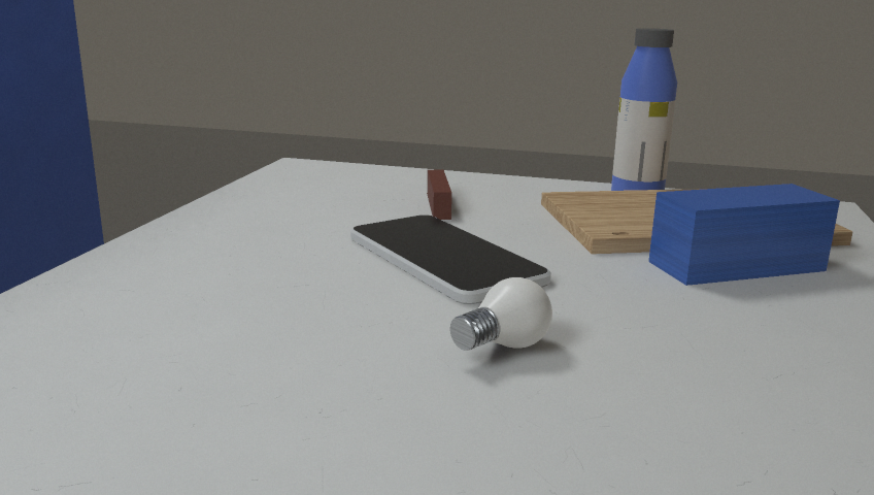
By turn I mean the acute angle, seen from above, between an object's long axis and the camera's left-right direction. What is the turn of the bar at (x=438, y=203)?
around 86 degrees
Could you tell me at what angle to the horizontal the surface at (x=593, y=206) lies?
around 0 degrees
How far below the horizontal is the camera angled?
around 19 degrees
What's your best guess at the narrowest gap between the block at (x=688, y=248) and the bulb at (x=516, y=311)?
around 4.8 inches
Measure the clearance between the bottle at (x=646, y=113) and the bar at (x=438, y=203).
around 5.8 inches
